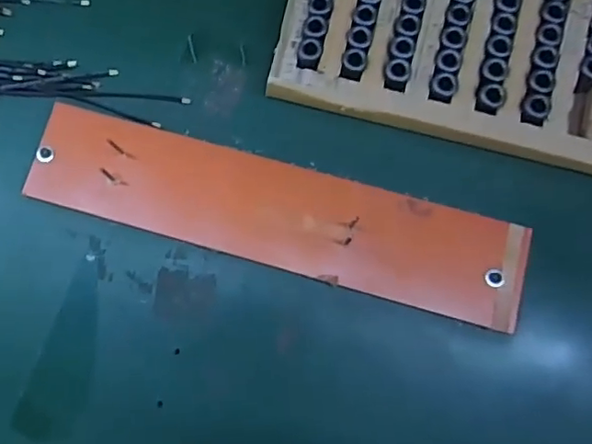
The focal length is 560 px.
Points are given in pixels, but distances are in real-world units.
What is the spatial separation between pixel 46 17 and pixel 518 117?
356 millimetres

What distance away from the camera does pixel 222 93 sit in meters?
0.41

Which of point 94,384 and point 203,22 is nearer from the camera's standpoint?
point 94,384

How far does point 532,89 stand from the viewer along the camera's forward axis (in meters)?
0.40

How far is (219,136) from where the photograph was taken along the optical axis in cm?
40.8

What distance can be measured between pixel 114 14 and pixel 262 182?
17.6 cm

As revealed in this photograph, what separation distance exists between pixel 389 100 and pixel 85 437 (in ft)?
0.99

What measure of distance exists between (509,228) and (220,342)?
21.1 cm

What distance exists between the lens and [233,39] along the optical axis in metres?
0.42

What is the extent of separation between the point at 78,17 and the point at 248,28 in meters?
0.13

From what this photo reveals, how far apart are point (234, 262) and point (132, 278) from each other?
7.2 cm

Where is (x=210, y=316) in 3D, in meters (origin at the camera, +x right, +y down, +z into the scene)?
(-0.060, 0.065, 0.391)

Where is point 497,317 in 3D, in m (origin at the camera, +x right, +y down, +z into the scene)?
(0.131, 0.062, 0.393)

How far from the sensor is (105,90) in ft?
1.33

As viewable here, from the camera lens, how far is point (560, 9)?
1.322ft

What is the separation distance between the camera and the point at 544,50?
39.7 cm

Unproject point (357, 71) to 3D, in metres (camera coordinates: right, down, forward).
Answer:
(0.041, -0.105, 0.392)

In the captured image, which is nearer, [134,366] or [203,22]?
[134,366]

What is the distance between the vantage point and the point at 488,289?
1.298 ft

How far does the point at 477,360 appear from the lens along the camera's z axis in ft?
1.31
